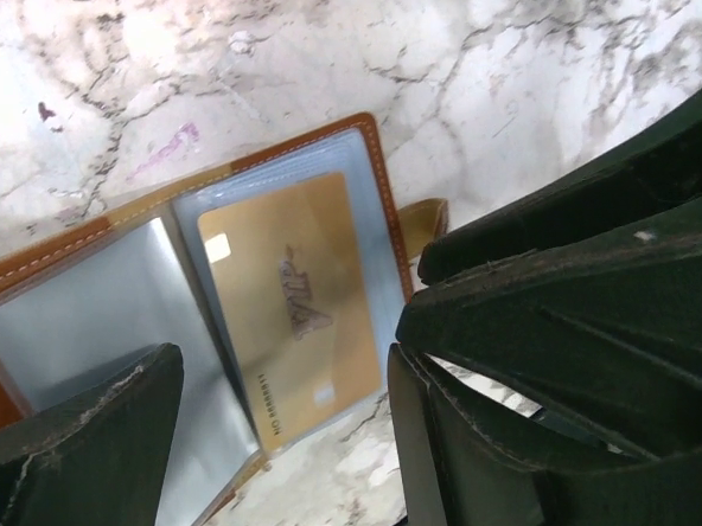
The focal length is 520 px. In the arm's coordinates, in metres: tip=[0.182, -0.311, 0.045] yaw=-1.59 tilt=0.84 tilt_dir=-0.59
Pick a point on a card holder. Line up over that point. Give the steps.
Card holder: at (12, 338)
Where the gripper would land: (248, 334)
Gap right in the image: about -0.068 m
Gap up in the image: about 0.008 m
Image right, in the arm's axes = (cos(yaw), sin(yaw)) = (cos(-1.59), sin(-1.59)) = (-0.019, -1.000)
Image up, in the arm's axes = (-sin(yaw), cos(yaw)) = (1.000, -0.019)
Move = gap right * image right + gap up * image up = -0.068 * (-0.019, -1.000) + 0.008 * (1.000, -0.019) = (0.009, 0.068) m
Target = tip + move = (0.182, -0.311) + (0.009, 0.068) = (0.191, -0.243) m
Distance to move = sqrt(0.009^2 + 0.068^2) = 0.069 m
Already lined up (within 0.02 m)? 0.069 >= 0.02, so no
